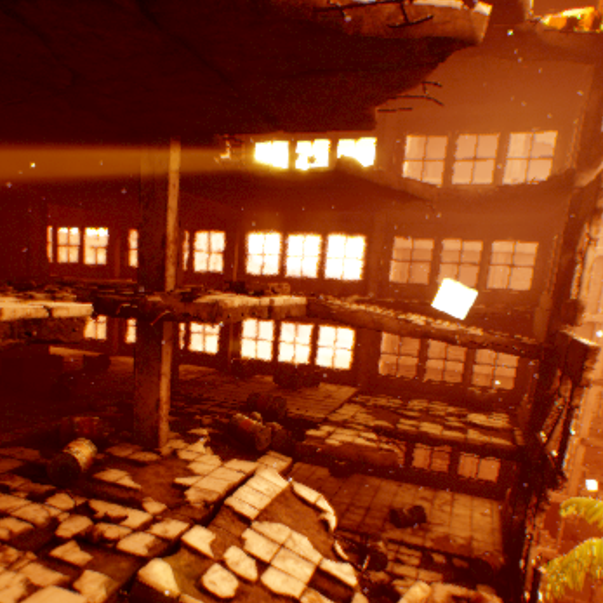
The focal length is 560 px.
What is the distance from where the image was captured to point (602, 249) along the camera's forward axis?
2937cm

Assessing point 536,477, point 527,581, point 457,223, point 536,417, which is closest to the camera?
point 527,581

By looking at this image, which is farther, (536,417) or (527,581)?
(536,417)

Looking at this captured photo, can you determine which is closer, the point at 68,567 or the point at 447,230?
the point at 68,567

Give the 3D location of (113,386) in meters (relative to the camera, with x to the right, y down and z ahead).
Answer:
(-5.56, 2.52, 15.65)

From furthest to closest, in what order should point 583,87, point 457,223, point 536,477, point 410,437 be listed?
point 457,223 > point 583,87 > point 410,437 > point 536,477

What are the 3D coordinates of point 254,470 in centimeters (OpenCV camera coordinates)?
(-86, 307, 970)

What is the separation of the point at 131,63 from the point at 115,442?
674 cm

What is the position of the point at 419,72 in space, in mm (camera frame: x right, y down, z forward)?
(1209, -2405, 6817)

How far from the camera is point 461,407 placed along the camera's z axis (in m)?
18.0

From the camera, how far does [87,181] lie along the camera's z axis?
593 inches

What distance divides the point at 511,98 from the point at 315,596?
49.6ft

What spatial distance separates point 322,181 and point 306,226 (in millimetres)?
5838

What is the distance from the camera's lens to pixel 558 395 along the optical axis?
11331 millimetres

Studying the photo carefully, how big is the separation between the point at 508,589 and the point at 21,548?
10528 millimetres

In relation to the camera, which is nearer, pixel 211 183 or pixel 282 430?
pixel 282 430

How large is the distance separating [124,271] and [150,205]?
1243 cm

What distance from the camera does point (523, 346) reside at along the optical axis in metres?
12.7

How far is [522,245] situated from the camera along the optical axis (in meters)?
30.3

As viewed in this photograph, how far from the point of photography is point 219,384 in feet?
57.0

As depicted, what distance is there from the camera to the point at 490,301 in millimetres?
18129

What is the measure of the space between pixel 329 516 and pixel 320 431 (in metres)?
4.03

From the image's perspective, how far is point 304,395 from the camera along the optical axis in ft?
55.5
